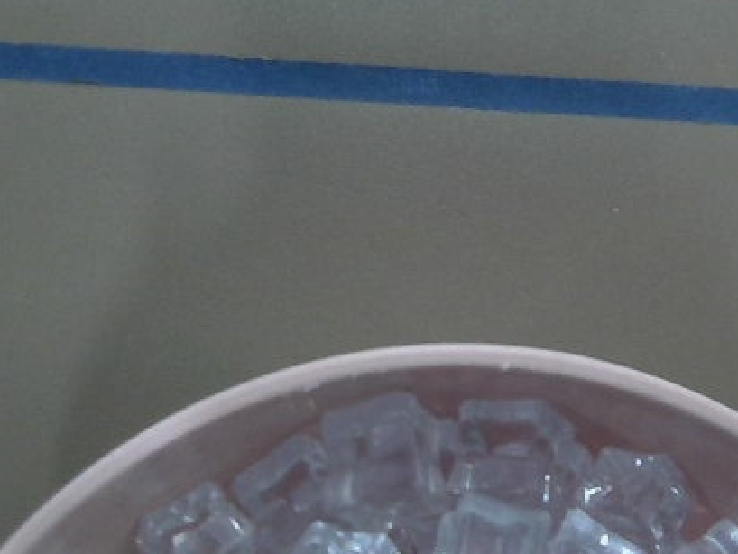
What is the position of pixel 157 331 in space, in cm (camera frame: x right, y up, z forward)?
(-5.8, -1.5, 23.7)

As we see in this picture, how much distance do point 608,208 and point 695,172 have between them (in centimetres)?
2.7

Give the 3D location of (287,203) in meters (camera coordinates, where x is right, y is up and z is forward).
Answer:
(-0.022, 0.020, 0.235)

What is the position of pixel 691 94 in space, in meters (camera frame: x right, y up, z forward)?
(0.090, 0.051, 0.230)

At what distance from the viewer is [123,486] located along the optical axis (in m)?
0.147

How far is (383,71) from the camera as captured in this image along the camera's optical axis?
234 mm

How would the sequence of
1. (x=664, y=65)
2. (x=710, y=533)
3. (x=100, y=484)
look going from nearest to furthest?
(x=100, y=484) → (x=710, y=533) → (x=664, y=65)

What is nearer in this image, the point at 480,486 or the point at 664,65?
the point at 480,486

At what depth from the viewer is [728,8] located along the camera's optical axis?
23.0cm

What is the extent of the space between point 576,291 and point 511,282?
19 millimetres

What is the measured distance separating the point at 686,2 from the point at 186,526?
18.9cm

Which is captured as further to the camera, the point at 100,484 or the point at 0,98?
the point at 0,98

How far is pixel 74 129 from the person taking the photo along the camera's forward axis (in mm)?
238

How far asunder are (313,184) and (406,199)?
26mm

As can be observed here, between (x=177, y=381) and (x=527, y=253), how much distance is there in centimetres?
10.4

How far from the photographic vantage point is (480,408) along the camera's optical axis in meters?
0.183

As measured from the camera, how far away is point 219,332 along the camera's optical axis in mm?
236

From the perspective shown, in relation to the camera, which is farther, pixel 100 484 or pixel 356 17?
pixel 356 17

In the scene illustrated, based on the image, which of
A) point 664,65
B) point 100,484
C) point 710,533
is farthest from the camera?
point 664,65

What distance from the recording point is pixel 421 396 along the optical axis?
179 mm

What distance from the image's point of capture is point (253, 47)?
0.236 meters

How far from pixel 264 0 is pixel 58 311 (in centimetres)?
10.2

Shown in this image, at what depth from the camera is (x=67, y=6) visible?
0.238 meters
